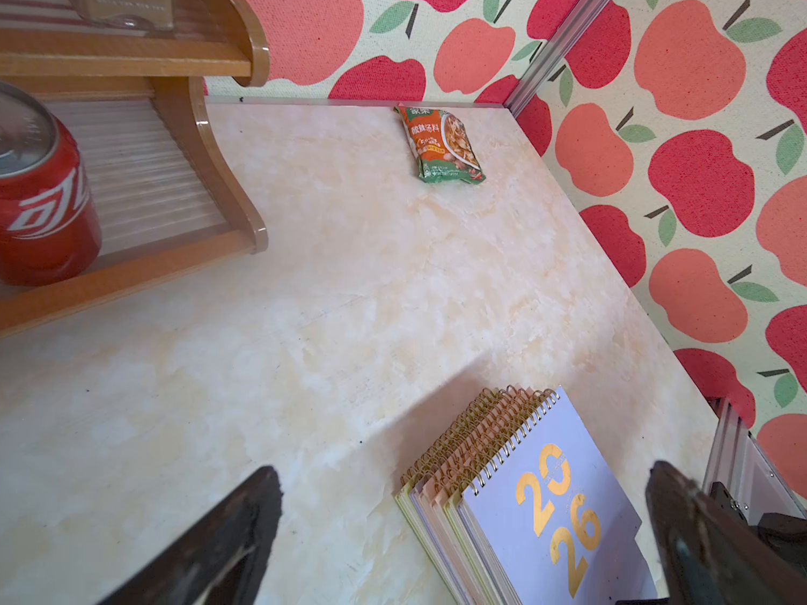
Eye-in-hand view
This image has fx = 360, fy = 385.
The TCP, moving up or down in the tool frame to center on the red can located at (36, 172), needs to go five centimetres up.
In the pointing direction, the distance still to close between the jaws and the red can located at (36, 172) is eleven centimetres.
From the hand's current position, the red can located at (36, 172) is to the left.
